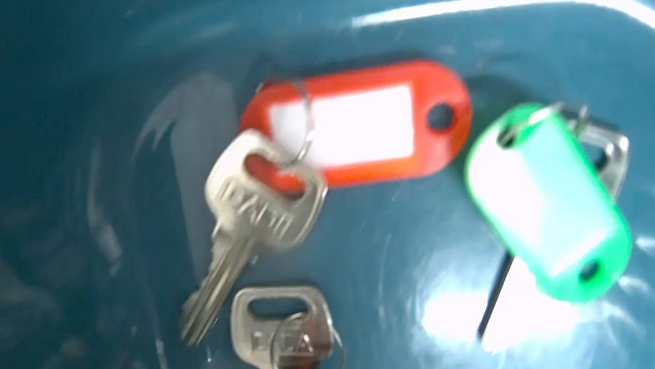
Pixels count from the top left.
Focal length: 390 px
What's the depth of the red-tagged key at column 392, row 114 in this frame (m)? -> 0.080 meters or so.
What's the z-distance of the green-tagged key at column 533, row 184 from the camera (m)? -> Roughly 0.079 meters from the viewpoint.
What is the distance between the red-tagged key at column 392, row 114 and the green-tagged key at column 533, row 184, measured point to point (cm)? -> 3.2 centimeters or so.
